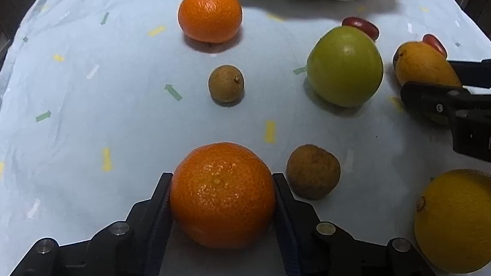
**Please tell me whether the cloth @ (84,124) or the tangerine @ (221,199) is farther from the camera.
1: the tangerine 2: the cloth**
2

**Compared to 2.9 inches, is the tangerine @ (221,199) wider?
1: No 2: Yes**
1

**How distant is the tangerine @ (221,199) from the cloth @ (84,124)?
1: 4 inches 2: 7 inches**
1

